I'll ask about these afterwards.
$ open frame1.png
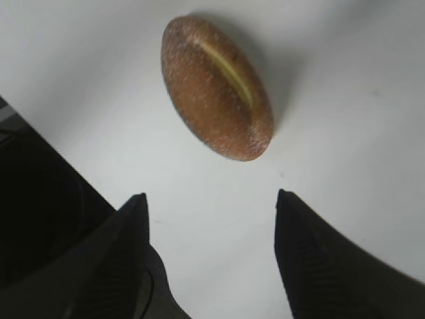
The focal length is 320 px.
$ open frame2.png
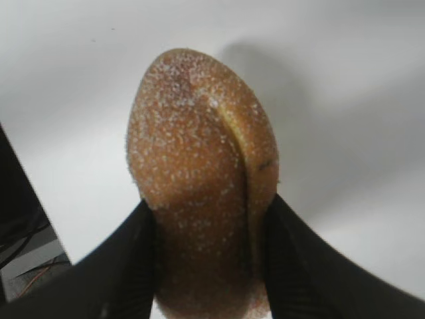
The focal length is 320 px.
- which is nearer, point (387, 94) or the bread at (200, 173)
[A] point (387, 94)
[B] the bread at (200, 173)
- B
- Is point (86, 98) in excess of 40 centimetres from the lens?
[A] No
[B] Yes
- A
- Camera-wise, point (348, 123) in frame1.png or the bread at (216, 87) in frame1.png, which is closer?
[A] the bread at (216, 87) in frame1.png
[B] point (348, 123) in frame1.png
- A
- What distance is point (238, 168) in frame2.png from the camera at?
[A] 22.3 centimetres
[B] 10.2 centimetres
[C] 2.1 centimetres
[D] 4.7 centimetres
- B
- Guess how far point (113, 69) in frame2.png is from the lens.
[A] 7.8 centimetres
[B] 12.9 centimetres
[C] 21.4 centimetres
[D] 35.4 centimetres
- C
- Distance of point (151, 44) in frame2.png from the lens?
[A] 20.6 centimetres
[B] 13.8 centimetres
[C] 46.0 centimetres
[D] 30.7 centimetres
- A
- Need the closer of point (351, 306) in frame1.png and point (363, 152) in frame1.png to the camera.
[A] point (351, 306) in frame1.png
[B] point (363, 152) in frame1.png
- A
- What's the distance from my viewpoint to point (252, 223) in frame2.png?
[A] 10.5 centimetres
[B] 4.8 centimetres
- A
